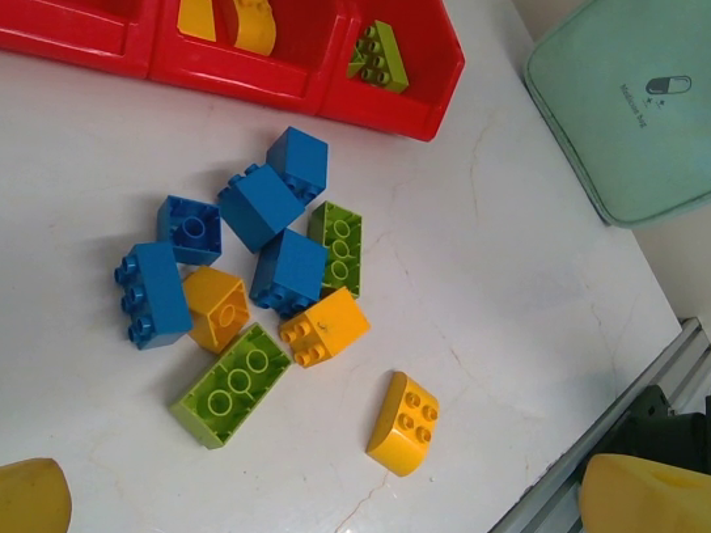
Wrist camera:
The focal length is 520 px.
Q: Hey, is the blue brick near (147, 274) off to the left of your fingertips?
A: yes
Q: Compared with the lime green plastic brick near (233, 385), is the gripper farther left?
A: no
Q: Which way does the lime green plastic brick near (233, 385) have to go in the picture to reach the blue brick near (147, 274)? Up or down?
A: up
